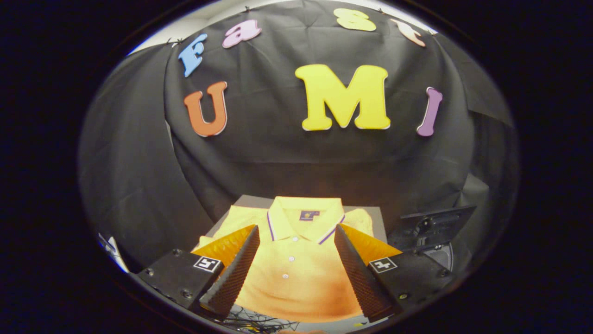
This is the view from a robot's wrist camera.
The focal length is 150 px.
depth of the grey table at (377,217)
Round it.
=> 11 in
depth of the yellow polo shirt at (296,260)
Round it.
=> 8 in
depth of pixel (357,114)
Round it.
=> 20 in
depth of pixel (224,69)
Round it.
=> 18 in
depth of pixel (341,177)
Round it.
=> 27 in
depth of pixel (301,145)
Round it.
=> 24 in
